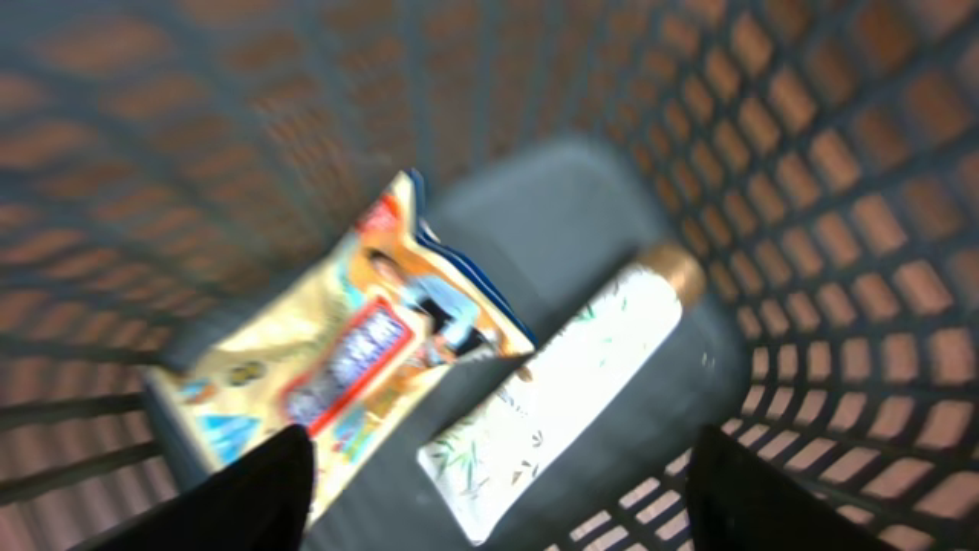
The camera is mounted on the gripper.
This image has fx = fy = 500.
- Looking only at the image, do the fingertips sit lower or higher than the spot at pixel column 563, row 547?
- In the image, the fingertips appear higher than the spot at pixel column 563, row 547.
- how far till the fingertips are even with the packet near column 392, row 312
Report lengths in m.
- 0.173 meters from the fingertips.
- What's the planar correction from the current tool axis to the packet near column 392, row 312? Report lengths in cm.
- Move 5.6 centimeters left and 7.0 centimeters down.
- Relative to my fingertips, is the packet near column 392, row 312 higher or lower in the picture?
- In the picture, the packet near column 392, row 312 appears higher than the fingertips.
